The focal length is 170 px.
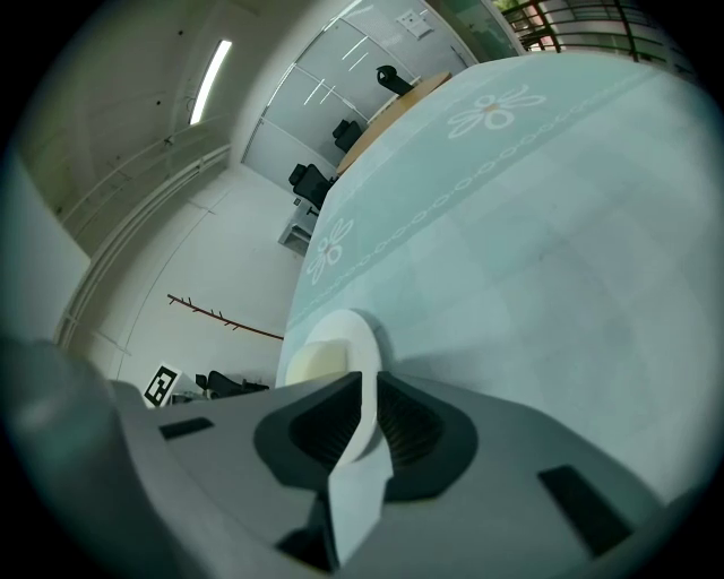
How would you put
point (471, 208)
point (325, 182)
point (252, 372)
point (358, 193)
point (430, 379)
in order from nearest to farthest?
point (430, 379) < point (471, 208) < point (358, 193) < point (252, 372) < point (325, 182)

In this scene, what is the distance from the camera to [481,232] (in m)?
0.106

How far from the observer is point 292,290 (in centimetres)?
276.5

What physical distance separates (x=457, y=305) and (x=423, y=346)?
34mm

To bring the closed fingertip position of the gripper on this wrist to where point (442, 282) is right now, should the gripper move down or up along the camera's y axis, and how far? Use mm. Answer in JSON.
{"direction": "up", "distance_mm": 58}

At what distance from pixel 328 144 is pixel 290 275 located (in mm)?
2471

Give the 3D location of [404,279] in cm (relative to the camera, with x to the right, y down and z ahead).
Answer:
(3.2, -0.9, 14.5)

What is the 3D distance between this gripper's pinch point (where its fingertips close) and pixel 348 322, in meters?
0.056

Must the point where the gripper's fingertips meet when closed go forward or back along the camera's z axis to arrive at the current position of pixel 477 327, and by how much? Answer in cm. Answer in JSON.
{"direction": "back", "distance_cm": 2.1}

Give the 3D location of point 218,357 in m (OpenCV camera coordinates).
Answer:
(-1.880, 0.863, 1.676)

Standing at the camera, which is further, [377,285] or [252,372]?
[252,372]

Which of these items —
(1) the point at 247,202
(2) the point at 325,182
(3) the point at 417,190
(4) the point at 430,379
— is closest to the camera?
(4) the point at 430,379

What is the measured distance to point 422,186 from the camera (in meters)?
0.184

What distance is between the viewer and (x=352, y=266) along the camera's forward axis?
228mm

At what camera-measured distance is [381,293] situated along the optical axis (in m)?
0.160

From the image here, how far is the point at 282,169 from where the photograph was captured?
283.1cm

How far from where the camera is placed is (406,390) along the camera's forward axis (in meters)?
0.079

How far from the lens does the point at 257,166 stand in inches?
107.08

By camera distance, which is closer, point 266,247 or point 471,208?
point 471,208

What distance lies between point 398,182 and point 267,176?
4134 mm

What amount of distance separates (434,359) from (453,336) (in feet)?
0.058

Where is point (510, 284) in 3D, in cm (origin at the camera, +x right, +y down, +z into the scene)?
(8.0, -0.3, 8.0)

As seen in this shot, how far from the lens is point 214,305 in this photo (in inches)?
72.69

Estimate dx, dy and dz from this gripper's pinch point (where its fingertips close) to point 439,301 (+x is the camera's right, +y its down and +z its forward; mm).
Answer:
(56, -45, 5)

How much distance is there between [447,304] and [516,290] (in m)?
0.043

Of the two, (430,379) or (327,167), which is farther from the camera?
(327,167)
